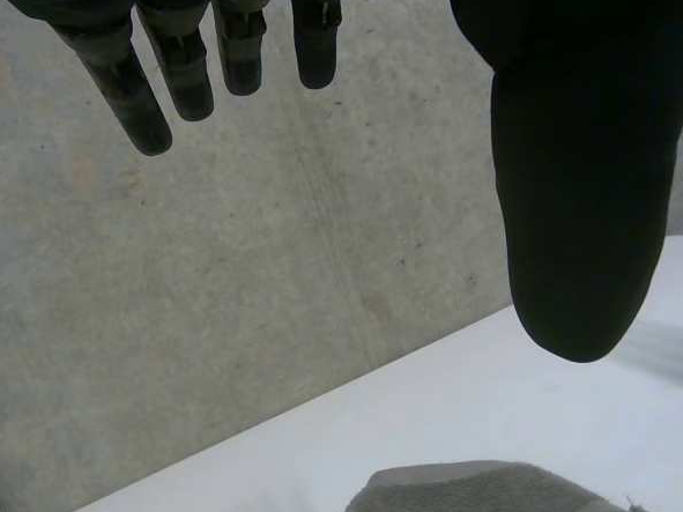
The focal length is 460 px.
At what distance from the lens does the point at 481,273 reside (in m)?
0.809

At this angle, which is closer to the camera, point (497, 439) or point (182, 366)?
point (497, 439)

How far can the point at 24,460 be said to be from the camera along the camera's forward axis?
1.997 feet

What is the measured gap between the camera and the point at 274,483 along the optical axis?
1.794 ft

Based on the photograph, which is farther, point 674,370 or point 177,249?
point 177,249

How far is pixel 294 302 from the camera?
2.325ft

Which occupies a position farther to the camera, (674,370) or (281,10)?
(281,10)

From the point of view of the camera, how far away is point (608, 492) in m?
0.383

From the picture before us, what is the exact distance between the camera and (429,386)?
2.123 ft

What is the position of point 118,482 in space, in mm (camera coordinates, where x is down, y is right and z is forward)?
(331, -325, 647)

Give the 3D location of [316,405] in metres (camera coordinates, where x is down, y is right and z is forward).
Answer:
(0.233, -0.040, 0.704)

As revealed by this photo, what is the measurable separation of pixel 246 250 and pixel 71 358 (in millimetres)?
285

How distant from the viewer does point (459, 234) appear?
788mm

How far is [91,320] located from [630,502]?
25.41 inches

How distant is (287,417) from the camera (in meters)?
0.698

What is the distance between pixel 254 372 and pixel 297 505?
9.35 inches

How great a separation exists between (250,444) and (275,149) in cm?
43.6

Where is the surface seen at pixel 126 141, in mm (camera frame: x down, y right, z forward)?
(-158, -296, 617)

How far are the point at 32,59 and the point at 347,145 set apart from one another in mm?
438

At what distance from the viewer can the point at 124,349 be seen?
63.8 cm

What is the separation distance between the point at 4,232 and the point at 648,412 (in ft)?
2.575
